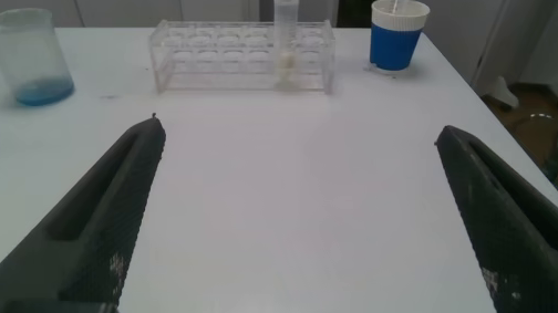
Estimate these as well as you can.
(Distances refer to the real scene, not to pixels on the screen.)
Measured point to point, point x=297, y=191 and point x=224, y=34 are 27.8 cm apart.
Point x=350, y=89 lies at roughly 49.3 cm from the camera.
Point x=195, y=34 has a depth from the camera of 49.9 cm.
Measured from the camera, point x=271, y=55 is 47.8 cm away.
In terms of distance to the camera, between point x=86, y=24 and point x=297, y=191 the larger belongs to point x=86, y=24.
